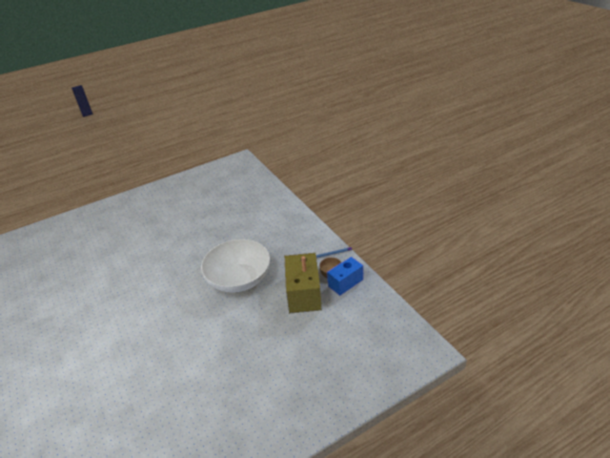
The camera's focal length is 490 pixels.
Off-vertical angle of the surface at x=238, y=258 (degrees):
52
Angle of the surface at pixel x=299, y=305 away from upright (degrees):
0
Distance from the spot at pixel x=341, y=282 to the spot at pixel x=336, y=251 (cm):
13.0
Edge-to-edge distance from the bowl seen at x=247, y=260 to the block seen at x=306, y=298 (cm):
3.3
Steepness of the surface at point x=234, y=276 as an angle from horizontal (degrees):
0
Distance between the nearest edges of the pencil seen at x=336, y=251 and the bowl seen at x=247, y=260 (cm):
9.4
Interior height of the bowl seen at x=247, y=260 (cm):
4.5
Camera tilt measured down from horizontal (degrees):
39
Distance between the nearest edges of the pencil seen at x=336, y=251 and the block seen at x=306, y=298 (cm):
4.9
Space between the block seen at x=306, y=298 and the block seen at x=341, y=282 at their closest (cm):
1.9
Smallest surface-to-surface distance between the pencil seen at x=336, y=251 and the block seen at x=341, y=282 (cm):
6.1
